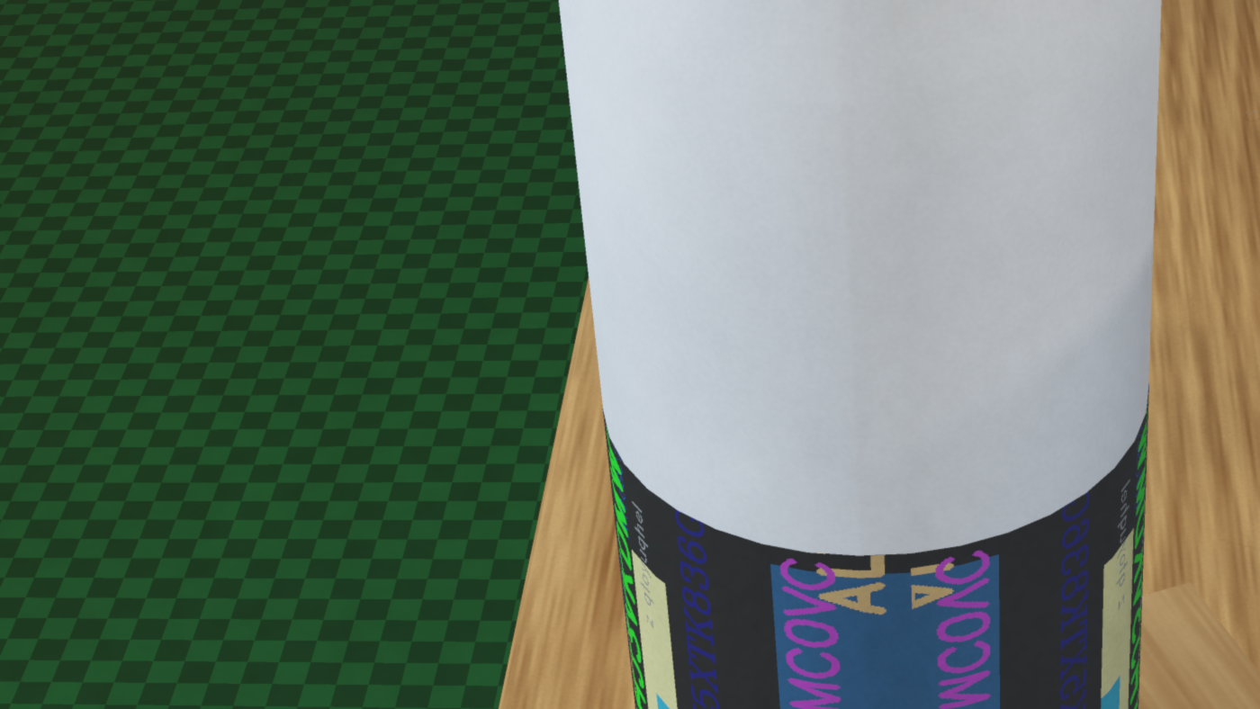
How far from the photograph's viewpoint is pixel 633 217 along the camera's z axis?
393 mm

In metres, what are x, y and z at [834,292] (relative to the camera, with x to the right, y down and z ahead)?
(0.029, -0.009, 0.381)

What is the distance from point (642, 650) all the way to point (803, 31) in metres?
0.131

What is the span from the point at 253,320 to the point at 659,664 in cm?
171.9

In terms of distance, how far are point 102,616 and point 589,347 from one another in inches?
46.89

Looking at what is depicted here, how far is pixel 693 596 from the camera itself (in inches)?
16.85

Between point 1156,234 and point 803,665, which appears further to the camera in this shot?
point 1156,234

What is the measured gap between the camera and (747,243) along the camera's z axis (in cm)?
38.0

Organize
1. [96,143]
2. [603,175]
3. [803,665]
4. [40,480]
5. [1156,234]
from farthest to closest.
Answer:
[96,143] → [40,480] → [1156,234] → [803,665] → [603,175]

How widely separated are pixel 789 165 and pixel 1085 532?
0.286 feet

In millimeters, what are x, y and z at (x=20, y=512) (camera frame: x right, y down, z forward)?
(-438, 113, 1959)

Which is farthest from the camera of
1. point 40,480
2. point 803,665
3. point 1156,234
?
point 40,480

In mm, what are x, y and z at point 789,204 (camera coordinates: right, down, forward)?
(22, -21, 374)

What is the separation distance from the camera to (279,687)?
178.0 cm

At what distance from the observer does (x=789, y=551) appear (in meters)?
0.410

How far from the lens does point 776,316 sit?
0.386 metres

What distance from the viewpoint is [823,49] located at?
36.3cm

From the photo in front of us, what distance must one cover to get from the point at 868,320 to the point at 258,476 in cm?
162.0

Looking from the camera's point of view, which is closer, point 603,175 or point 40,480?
point 603,175

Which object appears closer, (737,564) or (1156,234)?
(737,564)

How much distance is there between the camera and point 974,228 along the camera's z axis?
1.234 ft

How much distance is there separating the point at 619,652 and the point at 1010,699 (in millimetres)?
210

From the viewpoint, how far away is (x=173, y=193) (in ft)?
7.574
